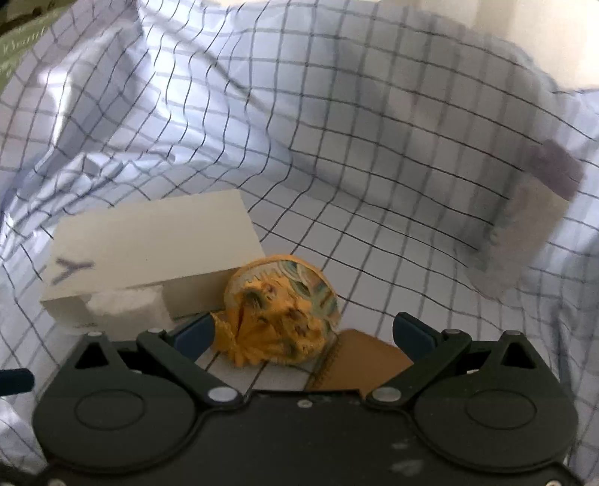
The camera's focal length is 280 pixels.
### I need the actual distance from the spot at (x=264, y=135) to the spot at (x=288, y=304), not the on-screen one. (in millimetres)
234

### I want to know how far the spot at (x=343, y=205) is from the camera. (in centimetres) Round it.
33

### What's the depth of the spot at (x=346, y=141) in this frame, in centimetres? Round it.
30

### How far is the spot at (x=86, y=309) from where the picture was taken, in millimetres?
134

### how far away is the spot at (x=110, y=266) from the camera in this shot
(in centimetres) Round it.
16

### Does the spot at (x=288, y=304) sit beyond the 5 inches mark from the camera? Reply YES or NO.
YES

